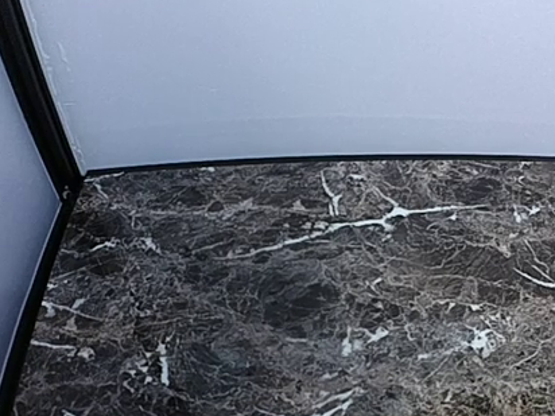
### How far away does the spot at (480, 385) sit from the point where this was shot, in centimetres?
Around 32 cm.

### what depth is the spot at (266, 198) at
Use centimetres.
That's 49 cm.

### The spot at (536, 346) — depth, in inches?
The camera is 14 in from the spot at (536, 346).

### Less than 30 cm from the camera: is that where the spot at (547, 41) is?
Nope

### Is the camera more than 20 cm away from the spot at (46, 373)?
Yep

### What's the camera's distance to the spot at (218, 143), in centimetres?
Somewhere near 54 cm.

